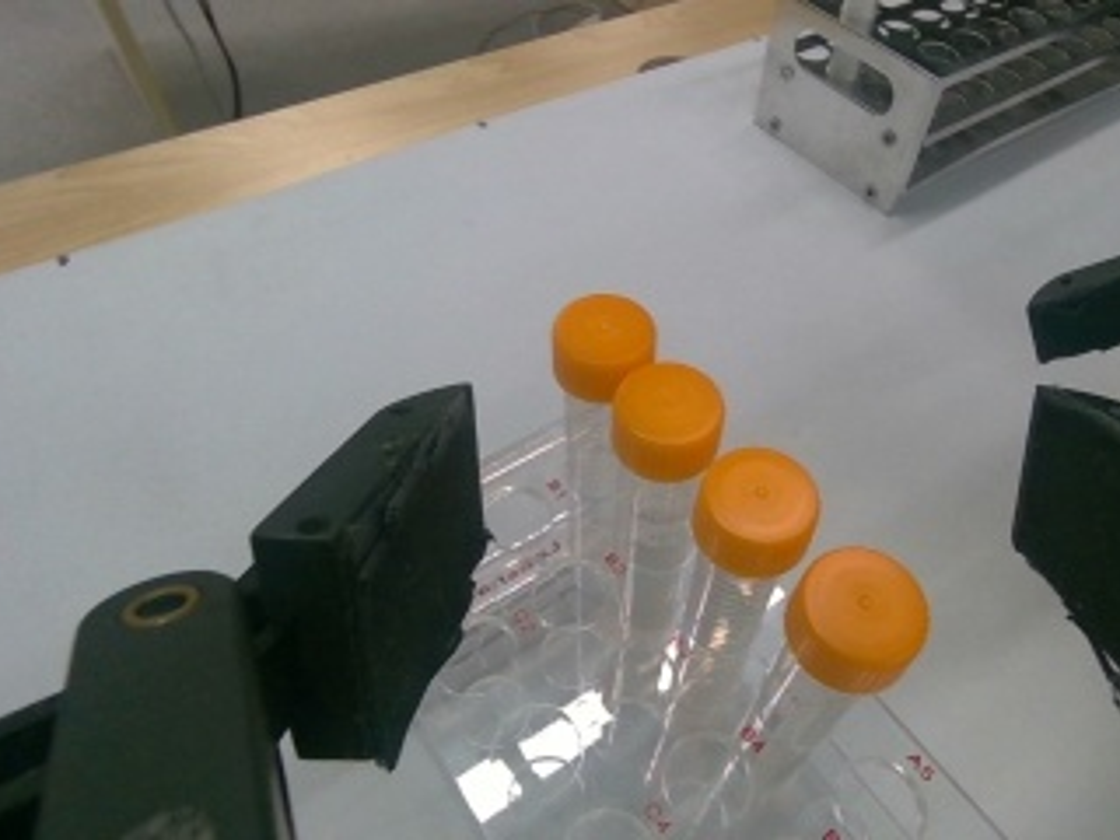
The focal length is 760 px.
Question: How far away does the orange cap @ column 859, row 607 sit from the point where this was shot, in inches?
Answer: 4.6

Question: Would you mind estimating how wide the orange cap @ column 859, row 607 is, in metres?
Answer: 0.022

